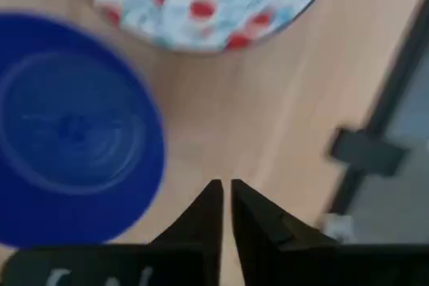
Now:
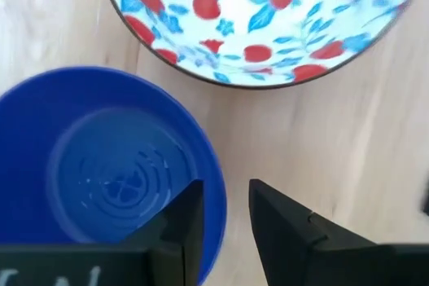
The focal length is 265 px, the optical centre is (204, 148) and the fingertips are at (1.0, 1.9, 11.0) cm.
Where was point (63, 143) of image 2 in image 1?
[5, 86]
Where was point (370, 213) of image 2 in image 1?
[288, 157]
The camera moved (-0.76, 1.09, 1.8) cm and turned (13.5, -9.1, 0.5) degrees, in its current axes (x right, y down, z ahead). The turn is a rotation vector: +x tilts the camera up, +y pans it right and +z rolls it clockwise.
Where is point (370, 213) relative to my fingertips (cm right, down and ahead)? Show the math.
Match in image 1: (288, 157)
Lens distortion: small
With the camera's turn undone = (288, 157) rotated by (-13.5, 9.1, -0.5) degrees = (342, 223)
Shift in x = 342 - 370 = -28 px
Pixels from centre = 342 - 204 = 138 px
Depth = (focal length * move right - pixels from centre * move ahead) / shift = (265 * (-0.76) - 138 * 1.8) / (-28) = (-201.4 - 248.4) / (-28) = -449.8 / (-28) = 16.1 cm
Right of the camera ~ 10.3 cm
Down from the camera ~ 4.0 cm
From the fingertips = (right, down, depth) - fingertips = (10.3, 4.0, 16.1) - (1.0, 1.9, 11.0) = (9.3, 2.1, 5.1) cm
Between the fingers? no
